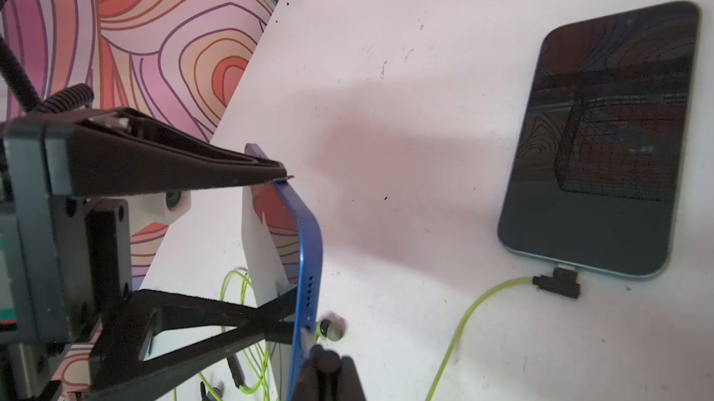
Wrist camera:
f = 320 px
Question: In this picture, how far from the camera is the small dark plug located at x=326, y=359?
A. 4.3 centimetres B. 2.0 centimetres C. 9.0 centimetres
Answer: C

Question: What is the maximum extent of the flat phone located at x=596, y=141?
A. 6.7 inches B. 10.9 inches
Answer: A

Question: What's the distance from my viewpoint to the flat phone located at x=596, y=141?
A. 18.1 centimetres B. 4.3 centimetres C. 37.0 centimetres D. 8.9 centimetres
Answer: A

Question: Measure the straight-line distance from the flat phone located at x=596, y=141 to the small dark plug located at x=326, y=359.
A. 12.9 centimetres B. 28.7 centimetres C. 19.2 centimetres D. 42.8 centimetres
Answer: C

